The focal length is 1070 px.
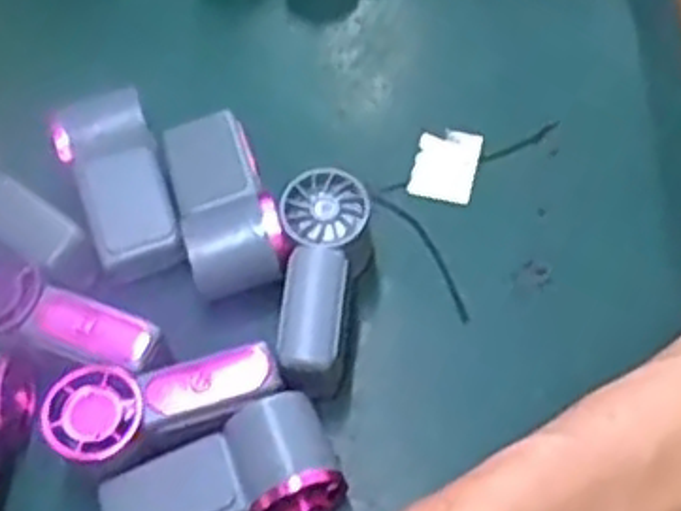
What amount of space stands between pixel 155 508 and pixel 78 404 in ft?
0.17

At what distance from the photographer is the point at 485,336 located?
1.578ft

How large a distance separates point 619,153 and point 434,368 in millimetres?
150

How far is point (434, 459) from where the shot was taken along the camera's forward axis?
0.45 meters

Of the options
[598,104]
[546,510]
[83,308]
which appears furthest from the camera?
[598,104]

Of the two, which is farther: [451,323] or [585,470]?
[451,323]

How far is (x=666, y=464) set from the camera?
38.3 cm

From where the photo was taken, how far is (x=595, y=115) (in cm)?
53.4

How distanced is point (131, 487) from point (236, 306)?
9.9 cm

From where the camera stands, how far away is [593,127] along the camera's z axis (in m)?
0.53

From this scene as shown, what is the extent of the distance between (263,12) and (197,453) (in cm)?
25.4

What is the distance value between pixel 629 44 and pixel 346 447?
0.26 m

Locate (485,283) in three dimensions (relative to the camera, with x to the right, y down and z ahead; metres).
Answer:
(0.067, 0.013, 0.493)

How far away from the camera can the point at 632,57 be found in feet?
1.80

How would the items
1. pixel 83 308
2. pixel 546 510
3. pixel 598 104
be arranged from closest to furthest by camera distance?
1. pixel 546 510
2. pixel 83 308
3. pixel 598 104

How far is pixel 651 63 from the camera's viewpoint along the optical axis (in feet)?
1.80

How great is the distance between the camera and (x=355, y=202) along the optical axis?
471 millimetres

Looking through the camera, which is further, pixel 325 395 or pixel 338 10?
pixel 338 10

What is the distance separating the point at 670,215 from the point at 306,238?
0.18 metres

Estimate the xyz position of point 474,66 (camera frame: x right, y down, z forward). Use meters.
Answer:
(0.069, -0.097, 0.547)

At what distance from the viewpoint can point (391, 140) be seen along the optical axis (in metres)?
0.54

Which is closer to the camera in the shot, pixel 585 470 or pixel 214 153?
pixel 585 470

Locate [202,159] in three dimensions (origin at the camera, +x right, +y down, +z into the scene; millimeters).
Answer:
(-64, -45, 504)
